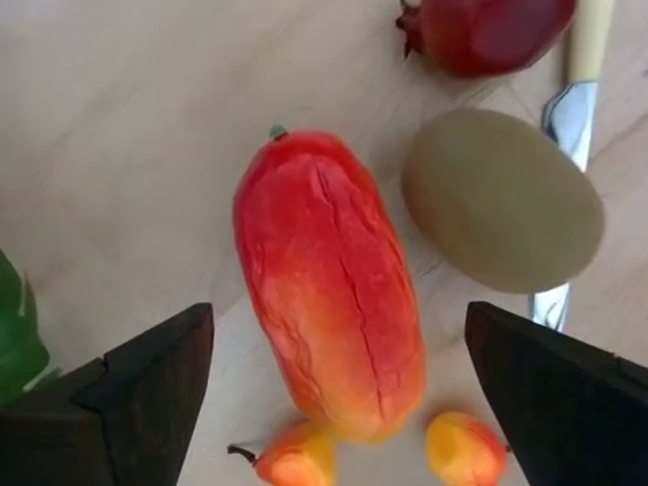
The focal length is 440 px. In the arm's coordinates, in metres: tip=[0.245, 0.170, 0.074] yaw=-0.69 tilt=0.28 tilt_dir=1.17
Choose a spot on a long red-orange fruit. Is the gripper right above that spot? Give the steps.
Long red-orange fruit: pixel (323, 261)
Spot straight below the gripper: (337, 302)
Error right in the image: about -0.005 m
Error up in the image: about 0.012 m
Image right, in the arm's axes = (cos(yaw), sin(yaw)) = (cos(-0.69), sin(-0.69)) = (0.771, -0.637)
Image up, in the arm's axes = (-sin(yaw), cos(yaw)) = (0.637, 0.771)
Move = error right * image right + error up * image up = -0.005 * (0.771, -0.637) + 0.012 * (0.637, 0.771) = (0.004, 0.012) m
Target = tip + move = (0.245, 0.170) + (0.004, 0.012) = (0.249, 0.182) m
Distance to move = sqrt(0.004^2 + 0.012^2) = 0.013 m
Lined up (within 0.02 m)? 0.013 < 0.02, so yes
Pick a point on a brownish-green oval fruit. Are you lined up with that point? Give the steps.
Brownish-green oval fruit: pixel (502, 201)
Spot straight below the gripper: (337, 302)
Error right in the image: about 0.048 m
Error up in the image: about 0.029 m
Image right, in the arm's axes = (cos(yaw), sin(yaw)) = (cos(-0.69), sin(-0.69)) = (0.771, -0.637)
Image up, in the arm's axes = (-sin(yaw), cos(yaw)) = (0.637, 0.771)
Move = error right * image right + error up * image up = 0.048 * (0.771, -0.637) + 0.029 * (0.637, 0.771) = (0.055, -0.008) m
Target = tip + move = (0.245, 0.170) + (0.055, -0.008) = (0.300, 0.162) m
Distance to move = sqrt(0.055^2 + (-0.008)^2) = 0.056 m
Lined up (within 0.02 m)? 0.056 >= 0.02, so no
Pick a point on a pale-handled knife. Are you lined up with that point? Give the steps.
Pale-handled knife: pixel (569, 114)
Spot straight below the gripper: (337, 302)
Error right in the image: about 0.087 m
Error up in the image: about 0.063 m
Image right, in the arm's axes = (cos(yaw), sin(yaw)) = (cos(-0.69), sin(-0.69)) = (0.771, -0.637)
Image up, in the arm's axes = (-sin(yaw), cos(yaw)) = (0.637, 0.771)
Move = error right * image right + error up * image up = 0.087 * (0.771, -0.637) + 0.063 * (0.637, 0.771) = (0.107, -0.007) m
Target = tip + move = (0.245, 0.170) + (0.107, -0.007) = (0.352, 0.163) m
Distance to move = sqrt(0.107^2 + (-0.007)^2) = 0.107 m
Lined up (within 0.02 m)? 0.107 >= 0.02, so no
